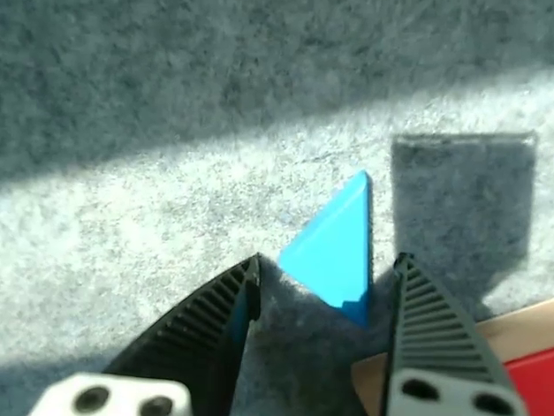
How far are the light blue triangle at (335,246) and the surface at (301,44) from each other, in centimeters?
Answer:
5.3 centimeters
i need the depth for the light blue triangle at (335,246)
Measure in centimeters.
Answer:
11.1 centimeters
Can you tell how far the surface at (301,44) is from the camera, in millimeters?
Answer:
96 millimeters
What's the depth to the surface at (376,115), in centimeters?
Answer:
10.1 centimeters
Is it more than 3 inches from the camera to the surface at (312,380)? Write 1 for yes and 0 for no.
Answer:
1
